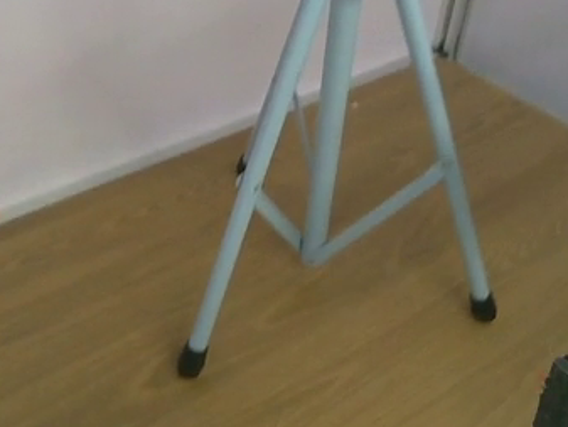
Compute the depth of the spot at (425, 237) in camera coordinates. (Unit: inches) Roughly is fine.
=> 25 in.
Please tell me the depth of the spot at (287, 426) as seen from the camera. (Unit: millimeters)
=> 471 mm.
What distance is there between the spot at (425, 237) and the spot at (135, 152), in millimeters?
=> 309 mm.
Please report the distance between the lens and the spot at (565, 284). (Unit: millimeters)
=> 594 mm.
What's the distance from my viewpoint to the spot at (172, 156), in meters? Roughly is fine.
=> 0.70 m.
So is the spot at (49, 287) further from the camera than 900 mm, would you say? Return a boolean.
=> False
